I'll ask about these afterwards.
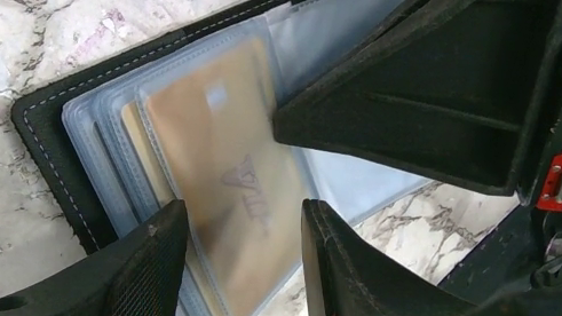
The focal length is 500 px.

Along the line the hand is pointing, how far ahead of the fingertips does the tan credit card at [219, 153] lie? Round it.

2 cm

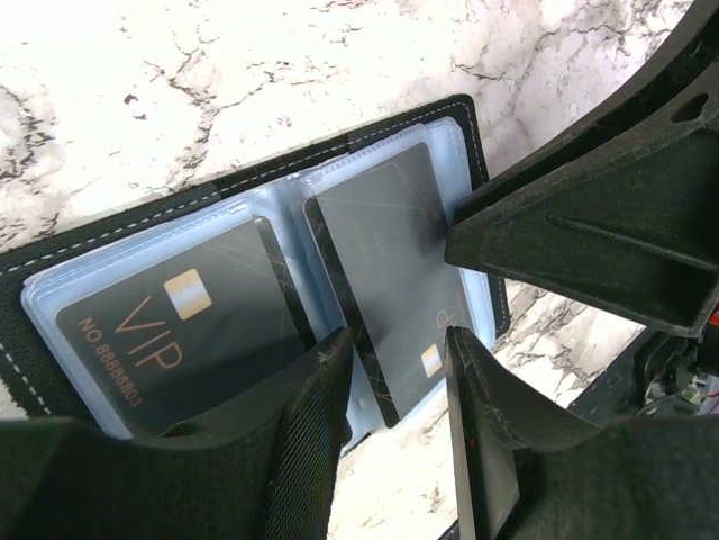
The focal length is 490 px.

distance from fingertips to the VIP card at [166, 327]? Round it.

6 cm

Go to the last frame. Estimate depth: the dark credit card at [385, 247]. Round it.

16 cm

